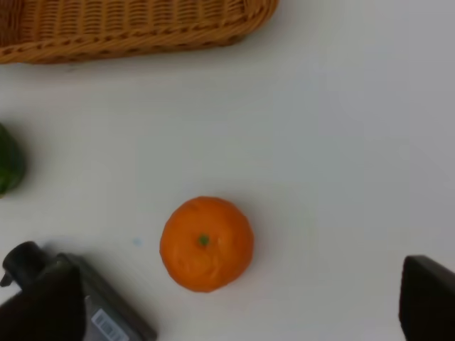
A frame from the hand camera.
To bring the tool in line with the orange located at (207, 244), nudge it left.
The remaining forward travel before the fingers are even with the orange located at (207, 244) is 179 millimeters.
